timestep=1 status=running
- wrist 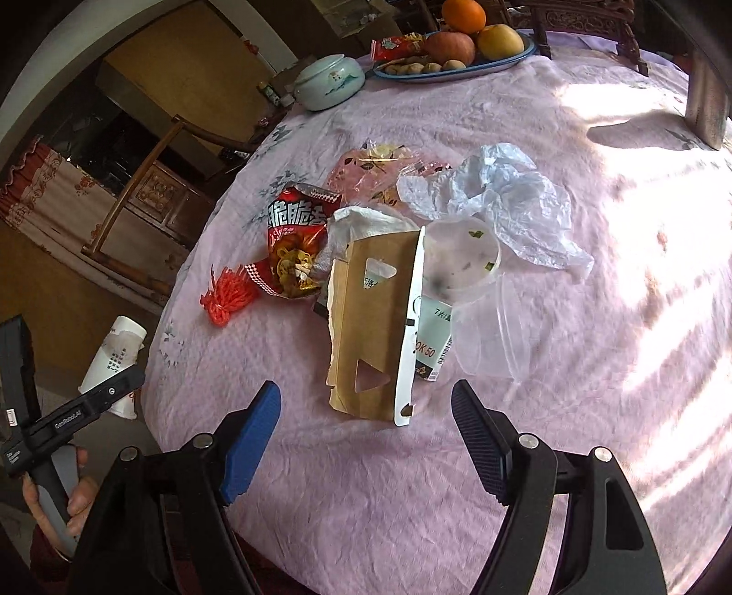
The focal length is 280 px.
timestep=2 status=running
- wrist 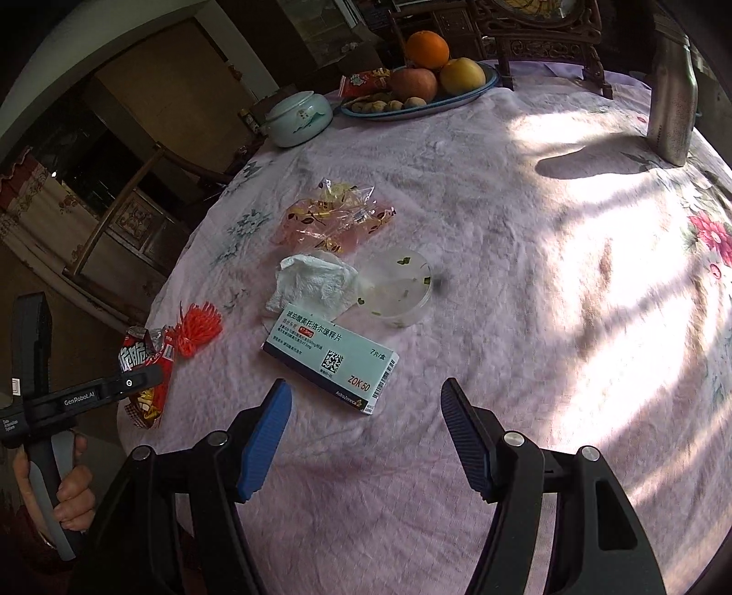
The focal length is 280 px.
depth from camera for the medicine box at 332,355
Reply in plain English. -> The camera depth at the medicine box at 332,355 is 196 mm.
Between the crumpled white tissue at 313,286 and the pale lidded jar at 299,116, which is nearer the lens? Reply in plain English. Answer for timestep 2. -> Between the pale lidded jar at 299,116 and the crumpled white tissue at 313,286, the one that comes first in depth is the crumpled white tissue.
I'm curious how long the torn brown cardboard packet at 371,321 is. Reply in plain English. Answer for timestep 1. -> The longest side of the torn brown cardboard packet at 371,321 is approximately 120 mm.
